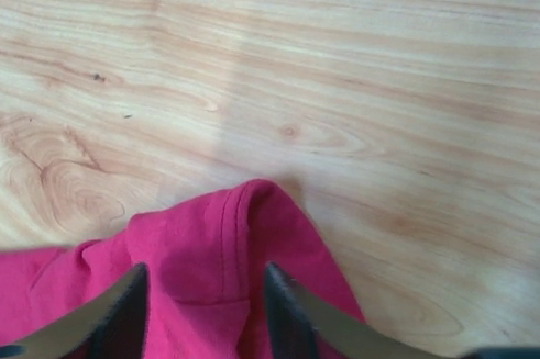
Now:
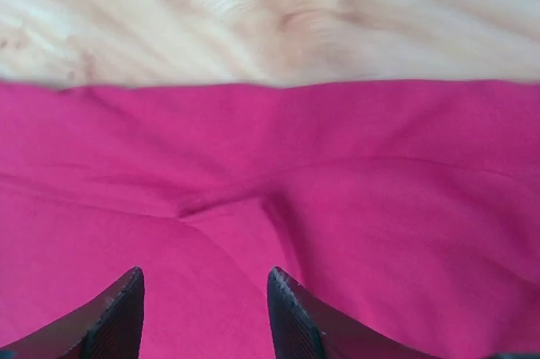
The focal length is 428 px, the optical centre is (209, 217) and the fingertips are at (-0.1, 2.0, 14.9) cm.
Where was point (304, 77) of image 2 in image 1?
[67, 225]
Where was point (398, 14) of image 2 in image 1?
[126, 157]
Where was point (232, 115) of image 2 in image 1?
[30, 277]
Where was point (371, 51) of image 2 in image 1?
[112, 194]
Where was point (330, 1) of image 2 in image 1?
[73, 152]
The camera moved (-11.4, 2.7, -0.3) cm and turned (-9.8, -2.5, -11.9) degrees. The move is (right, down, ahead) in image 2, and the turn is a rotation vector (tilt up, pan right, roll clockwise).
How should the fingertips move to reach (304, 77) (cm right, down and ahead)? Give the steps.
In image 1: (67, 225)
Lens distortion: small
With the camera's turn undone = (67, 225) rotated by (9.8, 2.5, 11.9) degrees = (94, 124)
Shift in x = 94 − 304 = -210 px
Pixels from centre = 94 − 209 = -115 px
Depth = (focal length × move right − pixels from centre × move ahead) / shift = (428 × (-11.4) − (-115) × (-0.3)) / (-210) = (-4879.2 − 34.5) / (-210) = -4913.7 / (-210) = 23.4 cm
Right of the camera = (x − centre x) × depth / focal length = (304 − 209) × 23.4 / 428 = 5.2 cm
Down from the camera = (y − centre y) × depth / focal length = (77 − 217) × 23.4 / 428 = -7.7 cm
Offset = (right, down, depth) − fingertips = (5.2, -7.7, 23.4) − (-0.1, 2.0, 14.9) = (5.3, -9.7, 8.5) cm
Would the fingertips close on that exact spot? no
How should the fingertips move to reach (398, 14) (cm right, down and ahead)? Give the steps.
In image 1: (126, 157)
Lens distortion: small
With the camera's turn undone = (126, 157) rotated by (9.8, 2.5, 11.9) degrees = (164, 66)
Shift in x = 164 − 398 = -234 px
Pixels from centre = 164 − 209 = -45 px
Depth = (focal length × move right − pixels from centre × move ahead) / shift = (428 × (-11.4) − (-45) × (-0.3)) / (-234) = (-4879.2 − 13.5) / (-234) = -4892.7 / (-234) = 20.9 cm
Right of the camera ≈ 9.4 cm
Down from the camera ≈ -10.1 cm
Offset = (right, down, depth) − fingertips = (9.4, -10.1, 20.9) − (-0.1, 2.0, 14.9) = (9.5, -12.1, 6.0) cm
Would the fingertips close on that exact spot? no
